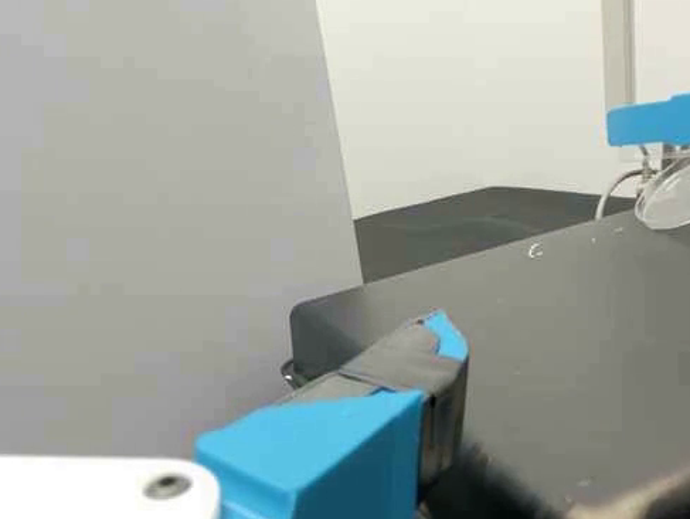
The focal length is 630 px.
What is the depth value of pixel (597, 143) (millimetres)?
That's 1191mm.

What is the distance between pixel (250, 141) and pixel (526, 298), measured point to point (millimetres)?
Around 201mm.

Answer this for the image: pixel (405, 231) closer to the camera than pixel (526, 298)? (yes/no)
no

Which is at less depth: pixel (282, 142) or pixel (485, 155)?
Pixel (282, 142) is closer to the camera.

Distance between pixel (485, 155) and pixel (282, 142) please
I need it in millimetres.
Around 1081mm, point to point.

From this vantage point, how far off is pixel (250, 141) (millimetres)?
It's about 415mm away.

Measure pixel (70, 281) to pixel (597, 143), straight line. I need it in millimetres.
About 1061mm apart.

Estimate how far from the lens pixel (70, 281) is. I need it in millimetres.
Roughly 372mm from the viewpoint.

